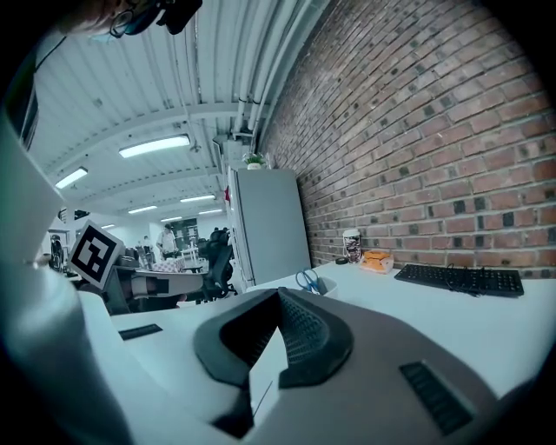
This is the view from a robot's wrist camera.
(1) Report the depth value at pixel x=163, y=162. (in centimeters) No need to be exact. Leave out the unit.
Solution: 222
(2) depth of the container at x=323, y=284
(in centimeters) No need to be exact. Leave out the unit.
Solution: 38
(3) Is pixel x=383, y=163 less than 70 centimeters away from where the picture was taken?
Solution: yes
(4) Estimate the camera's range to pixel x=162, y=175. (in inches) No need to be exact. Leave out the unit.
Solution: 101
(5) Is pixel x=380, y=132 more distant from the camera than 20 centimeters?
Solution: yes
